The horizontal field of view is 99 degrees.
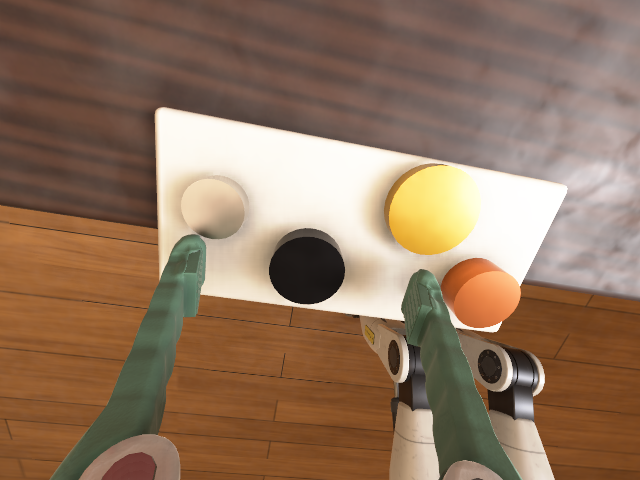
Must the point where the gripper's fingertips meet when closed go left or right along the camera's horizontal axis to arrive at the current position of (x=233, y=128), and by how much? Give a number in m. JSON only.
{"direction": "left", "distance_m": 0.043}

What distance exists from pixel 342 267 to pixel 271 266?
0.044 m

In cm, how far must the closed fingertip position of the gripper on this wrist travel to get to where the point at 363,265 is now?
4.1

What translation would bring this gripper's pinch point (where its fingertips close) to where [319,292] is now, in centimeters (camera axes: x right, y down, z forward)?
(0.6, 1.2, 0.5)

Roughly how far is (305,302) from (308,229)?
48 millimetres

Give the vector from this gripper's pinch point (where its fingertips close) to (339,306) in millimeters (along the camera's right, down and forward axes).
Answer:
(21, 27, 28)

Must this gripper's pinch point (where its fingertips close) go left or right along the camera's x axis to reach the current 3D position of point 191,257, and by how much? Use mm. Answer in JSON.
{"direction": "left", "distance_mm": 59}

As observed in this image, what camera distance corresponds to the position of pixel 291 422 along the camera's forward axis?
4.375 ft

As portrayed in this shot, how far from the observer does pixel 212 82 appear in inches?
6.21

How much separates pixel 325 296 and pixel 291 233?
0.047 m

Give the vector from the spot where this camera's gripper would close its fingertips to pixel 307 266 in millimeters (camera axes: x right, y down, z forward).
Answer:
(-1, -5, -2)

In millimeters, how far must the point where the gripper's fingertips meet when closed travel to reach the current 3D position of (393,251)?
60

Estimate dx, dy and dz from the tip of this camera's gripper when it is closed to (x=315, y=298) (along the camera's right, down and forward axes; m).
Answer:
(0.004, 0.016, 0.006)

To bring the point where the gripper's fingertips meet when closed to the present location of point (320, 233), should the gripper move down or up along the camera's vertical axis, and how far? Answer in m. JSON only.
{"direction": "up", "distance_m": 0.026}

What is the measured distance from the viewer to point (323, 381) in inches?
49.05

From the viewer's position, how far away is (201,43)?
151 millimetres

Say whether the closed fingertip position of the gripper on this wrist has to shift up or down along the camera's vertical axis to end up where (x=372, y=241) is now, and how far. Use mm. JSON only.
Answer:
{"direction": "up", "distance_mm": 21}

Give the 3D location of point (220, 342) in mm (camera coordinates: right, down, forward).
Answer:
(-413, 425, 1147)

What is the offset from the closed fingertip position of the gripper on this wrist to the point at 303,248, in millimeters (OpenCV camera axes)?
(-3, -17, -7)

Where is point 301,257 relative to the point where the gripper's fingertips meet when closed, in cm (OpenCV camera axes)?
(-0.5, -1.1, -0.5)
